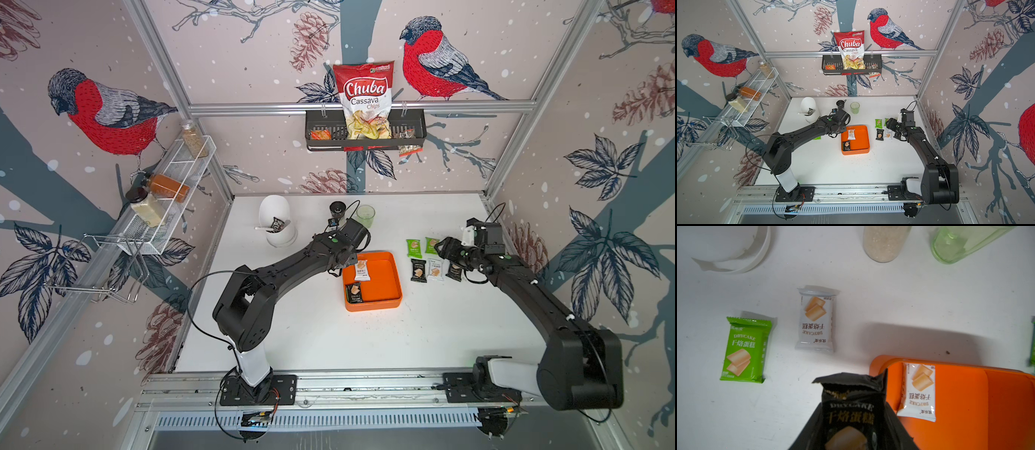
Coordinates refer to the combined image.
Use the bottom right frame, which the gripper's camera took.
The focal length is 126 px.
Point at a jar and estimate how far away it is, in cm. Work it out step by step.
Pixel: (884, 243)
Opposite edges: (862, 244), (904, 244)
Apparent size = 904 − 862 = 42 px
Physical size ≈ 6.0 cm
Distance = focal length × physical size ÷ apparent size = 126 × 6.0 ÷ 42 = 18.0 cm
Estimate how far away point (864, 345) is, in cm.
19.0
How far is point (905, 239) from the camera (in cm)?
16.7
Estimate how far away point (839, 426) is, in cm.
6.9
